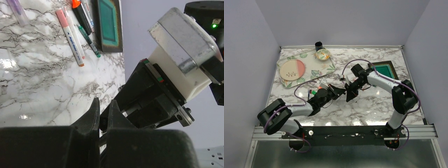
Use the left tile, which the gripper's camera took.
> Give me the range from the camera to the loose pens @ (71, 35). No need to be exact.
28 centimetres
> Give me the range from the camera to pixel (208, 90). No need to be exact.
61 centimetres
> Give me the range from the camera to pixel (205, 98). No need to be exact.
62 centimetres
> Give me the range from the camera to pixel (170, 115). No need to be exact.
12 centimetres
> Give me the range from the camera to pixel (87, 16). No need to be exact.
35 centimetres
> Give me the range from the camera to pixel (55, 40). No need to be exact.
25 centimetres
